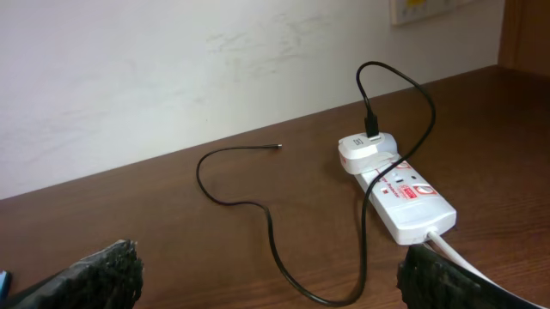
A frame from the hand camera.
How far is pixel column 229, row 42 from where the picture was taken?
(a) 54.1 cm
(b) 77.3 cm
a
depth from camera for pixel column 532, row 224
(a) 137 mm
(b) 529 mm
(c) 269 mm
c
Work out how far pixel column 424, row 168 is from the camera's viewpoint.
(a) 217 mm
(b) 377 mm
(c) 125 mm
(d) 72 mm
b
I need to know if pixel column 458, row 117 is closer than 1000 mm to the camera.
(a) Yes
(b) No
a
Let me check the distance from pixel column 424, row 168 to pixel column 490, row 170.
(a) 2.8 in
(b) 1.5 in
a
